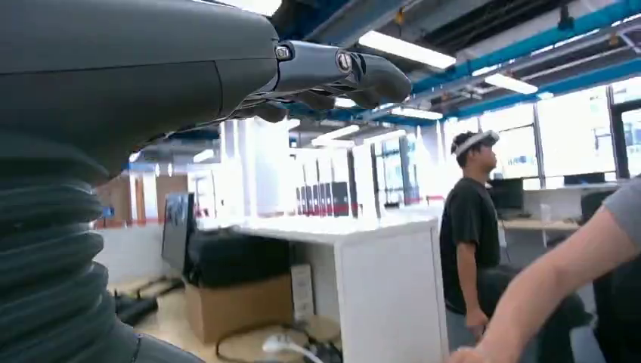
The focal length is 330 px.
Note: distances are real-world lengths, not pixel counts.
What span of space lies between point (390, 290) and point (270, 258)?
0.403m

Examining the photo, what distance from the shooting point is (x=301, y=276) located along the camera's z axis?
868 mm

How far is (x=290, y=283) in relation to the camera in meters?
0.852

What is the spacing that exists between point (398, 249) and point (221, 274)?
1.487ft

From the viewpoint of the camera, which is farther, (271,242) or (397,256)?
(271,242)

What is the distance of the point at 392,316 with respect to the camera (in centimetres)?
50.5

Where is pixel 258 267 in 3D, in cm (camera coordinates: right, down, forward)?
(-16.9, 21.0, 81.0)

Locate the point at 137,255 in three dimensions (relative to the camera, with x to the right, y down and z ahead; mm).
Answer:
(-888, 341, 1520)

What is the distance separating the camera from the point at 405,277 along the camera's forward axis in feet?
1.714

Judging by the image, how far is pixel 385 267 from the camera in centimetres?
50.5

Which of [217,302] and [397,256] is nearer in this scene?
[397,256]

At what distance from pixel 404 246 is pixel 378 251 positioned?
56 millimetres

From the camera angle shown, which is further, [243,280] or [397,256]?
[243,280]

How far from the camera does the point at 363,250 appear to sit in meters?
0.485

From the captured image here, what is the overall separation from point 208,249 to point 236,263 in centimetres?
7.4

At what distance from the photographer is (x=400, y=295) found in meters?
0.515

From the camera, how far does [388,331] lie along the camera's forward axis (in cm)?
49.8

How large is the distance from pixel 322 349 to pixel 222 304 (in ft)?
0.857

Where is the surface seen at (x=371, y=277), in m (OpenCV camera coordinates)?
(0.069, 0.142, 0.489)

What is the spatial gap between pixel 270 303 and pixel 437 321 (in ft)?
1.419

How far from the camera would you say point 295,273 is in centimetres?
86.1
